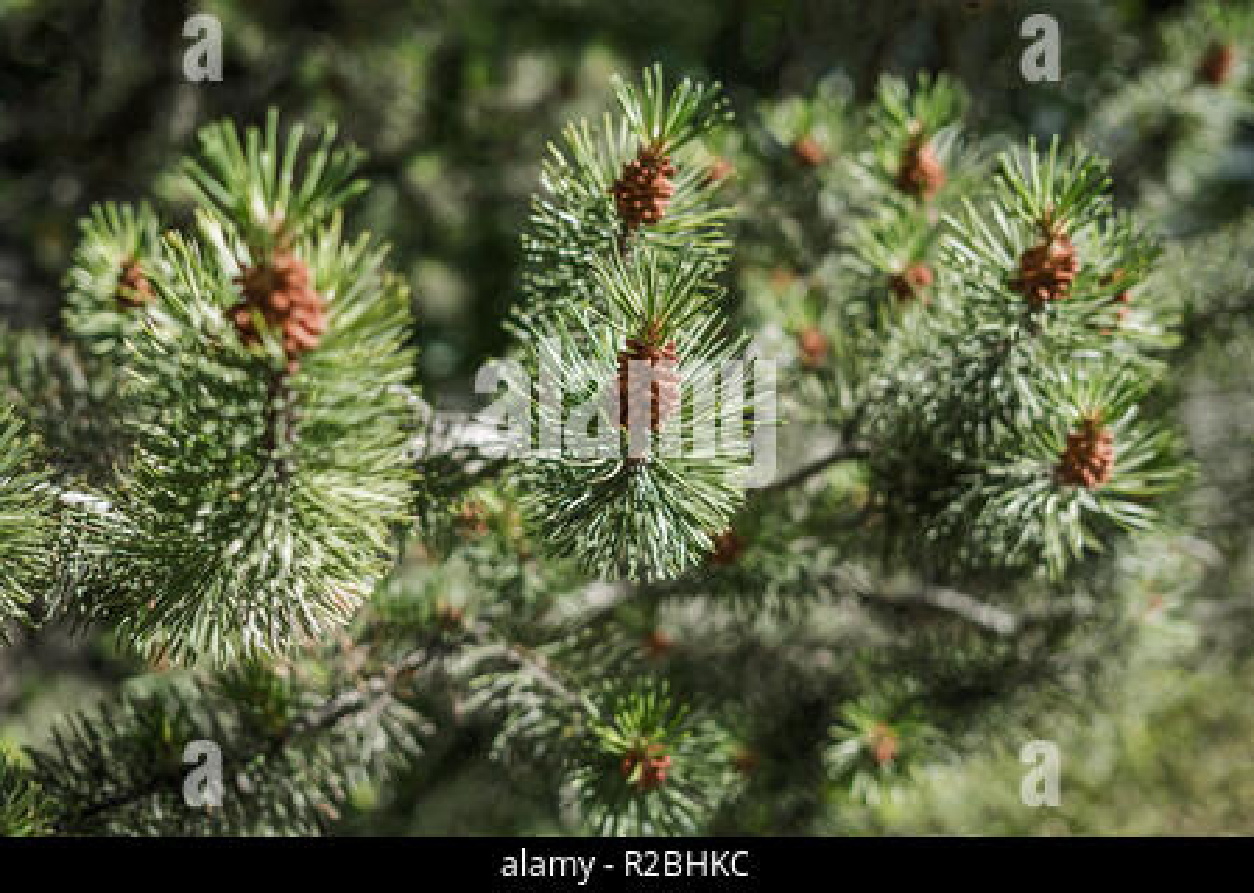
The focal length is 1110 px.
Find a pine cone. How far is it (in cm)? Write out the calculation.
Pixel: (280, 305)
Edges: (261, 266), (305, 353)
Apparent span = √((305 - 261)² + (353 - 266)²) = 97 px
Actual span ≈ 2.9 cm
Distance from the camera = focal length × actual span / apparent span = 1110 × 2.9 / 97 = 33.2 cm
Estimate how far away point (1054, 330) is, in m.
0.44
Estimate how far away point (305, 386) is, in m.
0.34
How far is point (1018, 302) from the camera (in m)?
0.44
